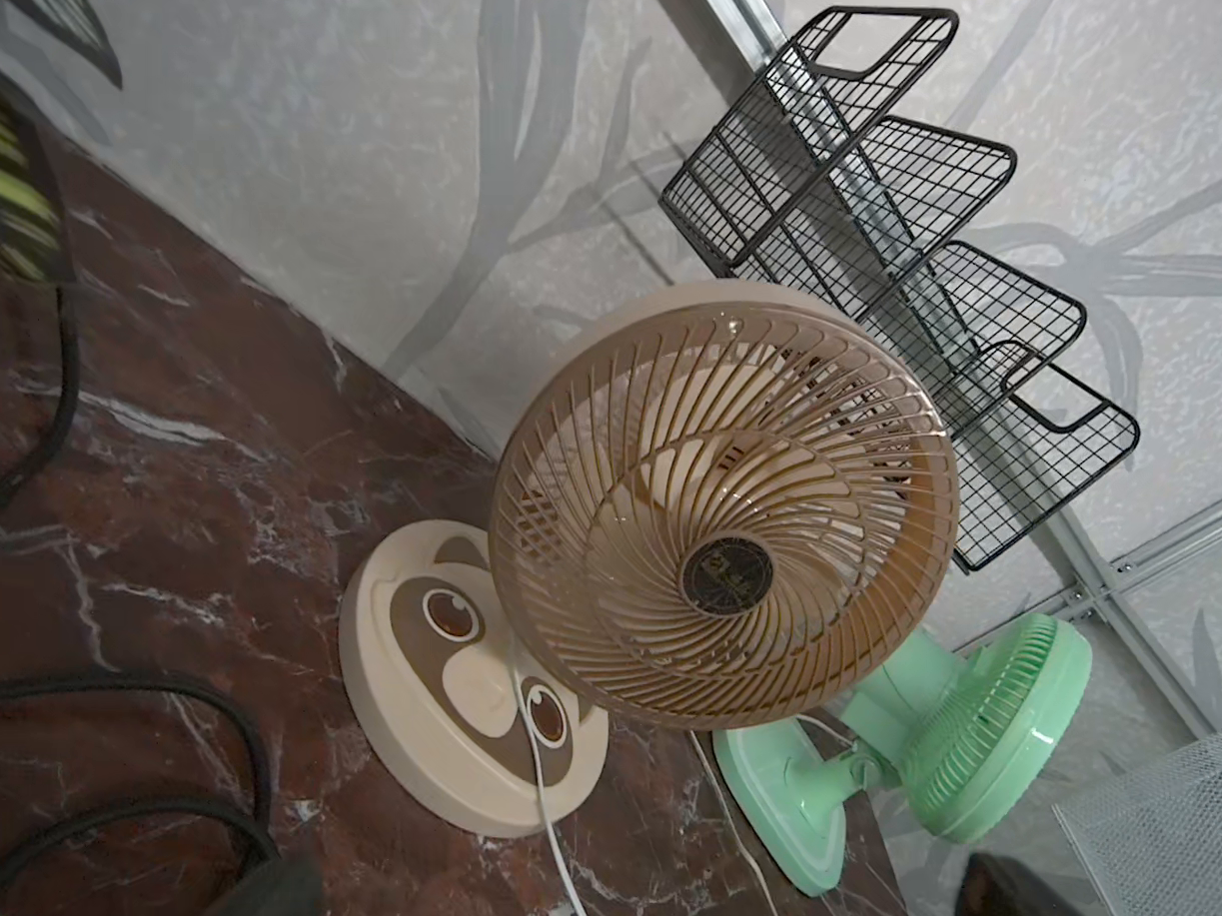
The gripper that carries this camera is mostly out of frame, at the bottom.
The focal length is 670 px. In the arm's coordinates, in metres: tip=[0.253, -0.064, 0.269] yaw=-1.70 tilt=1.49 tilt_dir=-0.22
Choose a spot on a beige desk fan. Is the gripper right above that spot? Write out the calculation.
Beige desk fan: pixel (704, 563)
Spot straight below the gripper: below the picture
Offset right in the picture ≈ 0.103 m
Offset up in the picture ≈ 0.213 m
Picture right, in the arm's axes = (cos(yaw), sin(yaw)) = (cos(-1.70), sin(-1.70)) = (-0.129, -0.992)
Picture up, in the arm's axes = (-sin(yaw), cos(yaw)) = (0.992, -0.129)
Move = offset right × picture right + offset up × picture up = 0.103 × (-0.129, -0.992) + 0.213 × (0.992, -0.129) = (0.198, -0.130) m
Goal = tip + move = (0.253, -0.064) + (0.198, -0.130) = (0.451, -0.194) m
Length of the move = √(0.198² + (-0.130)²) = 0.237 m
Lined up (within 0.02 m)? 0.237 ≥ 0.02, so no
